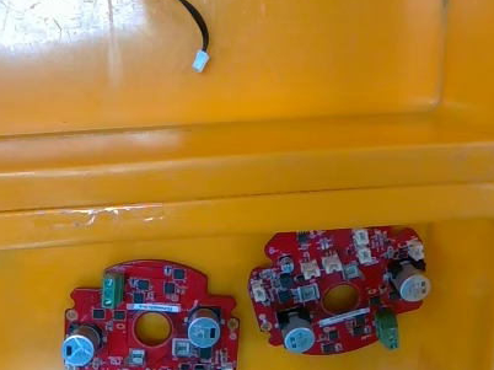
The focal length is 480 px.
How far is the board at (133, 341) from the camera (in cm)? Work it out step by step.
True size: about 8.8 cm
Opposite edges: (64, 341), (237, 341)
Size in pixels = 237 - 64 = 173 px
Distance = focal length * true size / size in pixels = 480 * 8.8 / 173 = 24.4 cm
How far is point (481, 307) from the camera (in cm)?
21.0
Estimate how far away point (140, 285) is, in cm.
25.1
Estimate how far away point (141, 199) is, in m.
0.176
